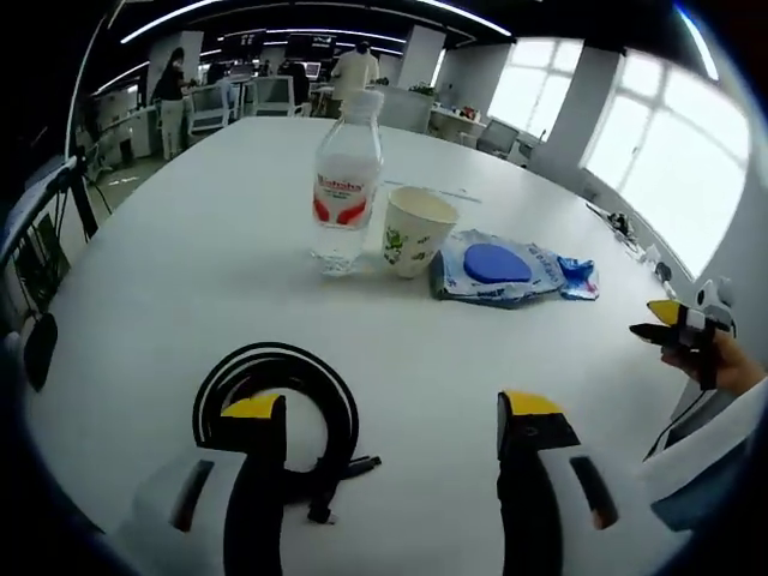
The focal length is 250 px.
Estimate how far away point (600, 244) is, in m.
0.62
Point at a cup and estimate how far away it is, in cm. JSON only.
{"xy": [415, 231], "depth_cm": 22.5}
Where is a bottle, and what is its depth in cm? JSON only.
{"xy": [347, 180], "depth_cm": 17.8}
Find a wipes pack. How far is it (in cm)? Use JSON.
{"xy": [498, 269], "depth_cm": 30.6}
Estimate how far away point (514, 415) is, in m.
0.09
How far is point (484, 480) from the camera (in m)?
0.14
